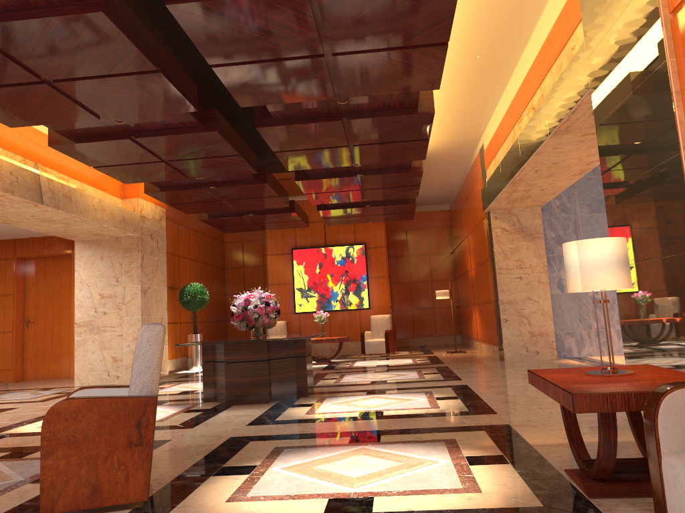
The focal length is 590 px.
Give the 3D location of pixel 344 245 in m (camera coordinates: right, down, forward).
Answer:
(0.06, 0.34, 15.71)

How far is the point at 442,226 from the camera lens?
58.6 ft

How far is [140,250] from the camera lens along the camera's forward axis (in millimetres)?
11371

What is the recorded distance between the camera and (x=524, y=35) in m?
7.17

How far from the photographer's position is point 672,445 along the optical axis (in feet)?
7.16

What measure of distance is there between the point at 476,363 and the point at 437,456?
23.0 ft

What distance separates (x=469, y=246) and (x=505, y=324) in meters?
3.67

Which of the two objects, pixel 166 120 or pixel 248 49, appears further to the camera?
pixel 166 120

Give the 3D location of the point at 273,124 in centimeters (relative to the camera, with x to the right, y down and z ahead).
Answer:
(-83, -132, 719)

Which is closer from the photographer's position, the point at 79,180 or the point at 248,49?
the point at 248,49

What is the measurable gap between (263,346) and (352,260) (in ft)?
28.7

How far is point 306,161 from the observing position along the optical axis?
8874mm

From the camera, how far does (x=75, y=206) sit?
911 cm

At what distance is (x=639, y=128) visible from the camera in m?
4.14

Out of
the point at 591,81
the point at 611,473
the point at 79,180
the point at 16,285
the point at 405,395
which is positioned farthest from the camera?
the point at 16,285

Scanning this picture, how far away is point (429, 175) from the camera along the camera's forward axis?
14.1 m

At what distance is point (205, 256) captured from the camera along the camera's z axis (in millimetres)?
16335

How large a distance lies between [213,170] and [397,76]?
4071 millimetres

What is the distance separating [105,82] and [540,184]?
20.4 feet

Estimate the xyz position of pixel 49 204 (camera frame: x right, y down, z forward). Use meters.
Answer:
(-4.15, -0.41, 8.41)

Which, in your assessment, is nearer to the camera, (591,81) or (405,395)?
(591,81)

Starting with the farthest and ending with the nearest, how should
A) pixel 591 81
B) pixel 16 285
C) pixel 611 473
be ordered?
pixel 16 285 > pixel 591 81 > pixel 611 473

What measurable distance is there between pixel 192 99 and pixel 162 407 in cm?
367
